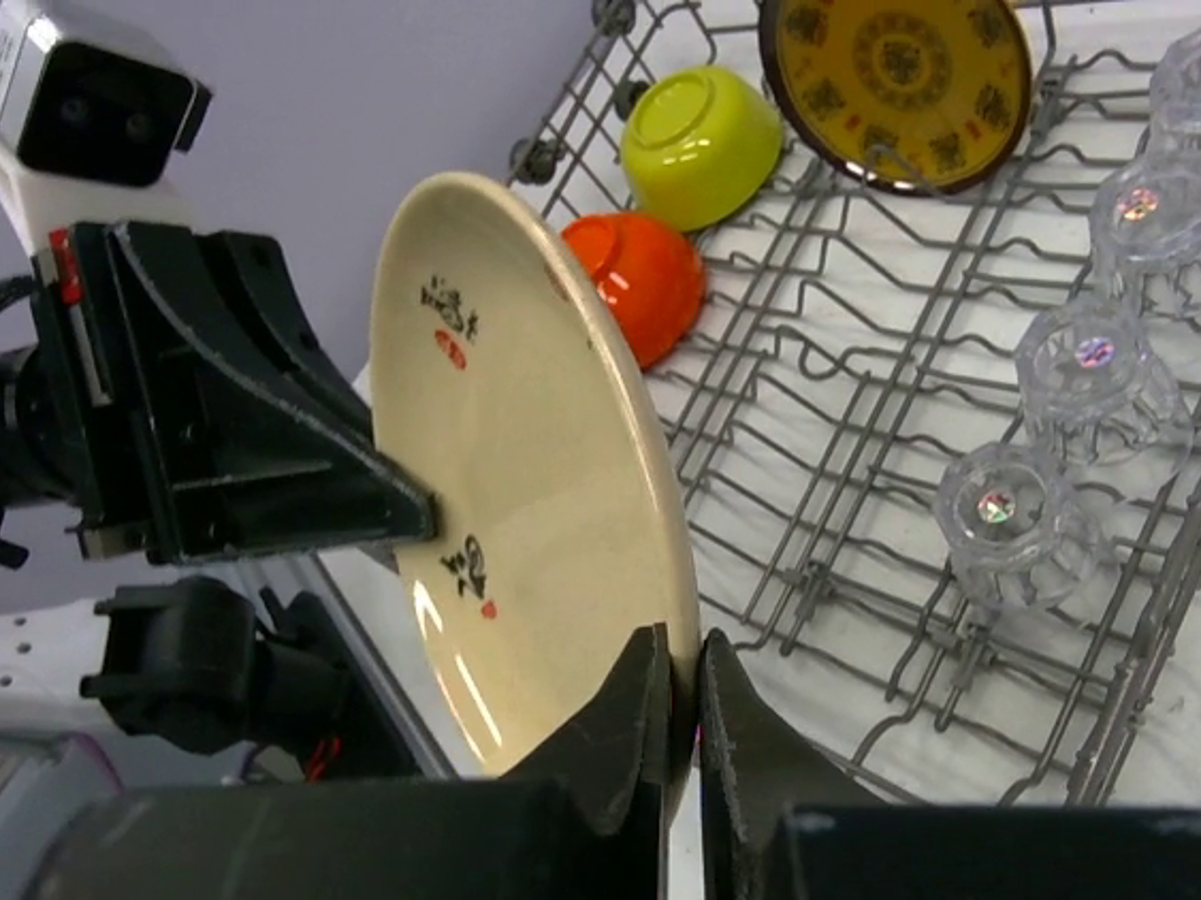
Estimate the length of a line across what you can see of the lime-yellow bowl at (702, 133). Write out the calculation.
Physical size ≈ 9.8 cm
Edge pixels: (644, 95), (748, 199)
Size in the image = √((748 - 644)² + (199 - 95)²) = 147 px
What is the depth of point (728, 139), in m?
0.507
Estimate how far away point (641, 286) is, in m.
0.492
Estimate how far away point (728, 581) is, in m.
0.442
